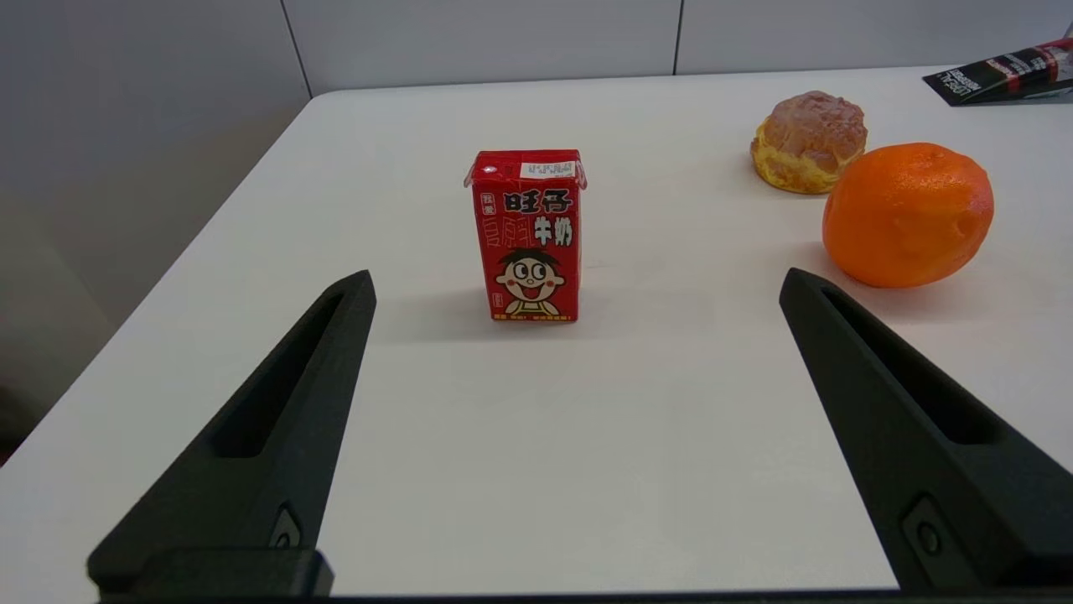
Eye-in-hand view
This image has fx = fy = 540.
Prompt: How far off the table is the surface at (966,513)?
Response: Its height is 13.4 cm.

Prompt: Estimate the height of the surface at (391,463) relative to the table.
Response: It's 0.0 cm up.

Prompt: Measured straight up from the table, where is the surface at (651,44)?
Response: Its height is 3.3 cm.

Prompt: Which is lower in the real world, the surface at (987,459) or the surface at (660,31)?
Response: The surface at (660,31) is lower.

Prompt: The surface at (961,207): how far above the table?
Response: It's 6.1 cm up.

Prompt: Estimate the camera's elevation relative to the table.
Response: The camera is at 20.1 cm.

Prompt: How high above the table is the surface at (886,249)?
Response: It's 3.6 cm up.

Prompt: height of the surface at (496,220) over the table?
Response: It's 6.5 cm up.

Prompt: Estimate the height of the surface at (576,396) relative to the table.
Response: It's 0.0 cm up.

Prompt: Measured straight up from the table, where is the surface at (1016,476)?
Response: It's 13.7 cm up.

